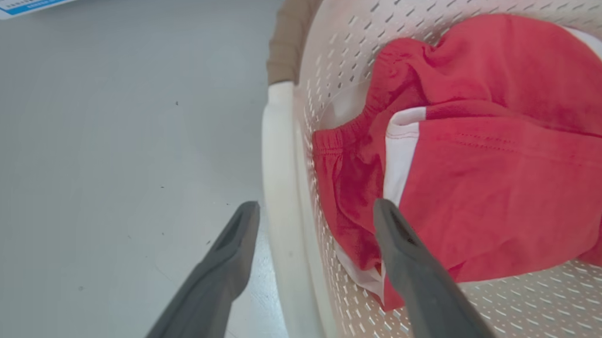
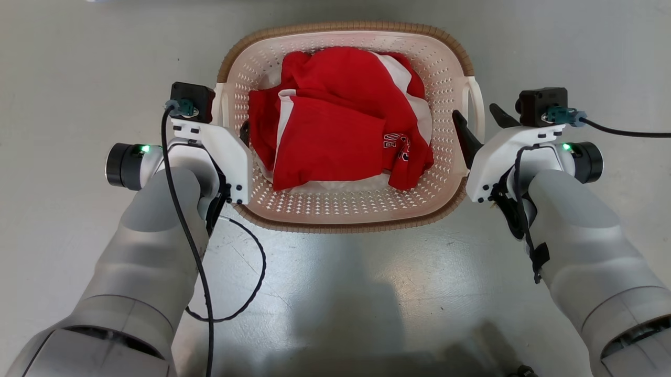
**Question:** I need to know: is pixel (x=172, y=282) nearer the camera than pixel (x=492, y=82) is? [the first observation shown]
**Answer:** No

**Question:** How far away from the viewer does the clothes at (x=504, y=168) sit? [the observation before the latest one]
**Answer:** Around 159 mm

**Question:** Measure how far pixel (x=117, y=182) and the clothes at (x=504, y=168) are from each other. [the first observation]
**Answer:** Around 305 mm

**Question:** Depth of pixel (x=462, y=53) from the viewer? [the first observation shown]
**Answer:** Around 172 mm

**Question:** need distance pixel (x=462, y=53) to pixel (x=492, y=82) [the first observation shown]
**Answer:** Around 27 mm

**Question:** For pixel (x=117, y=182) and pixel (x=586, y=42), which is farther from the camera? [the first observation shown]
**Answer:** Pixel (x=117, y=182)

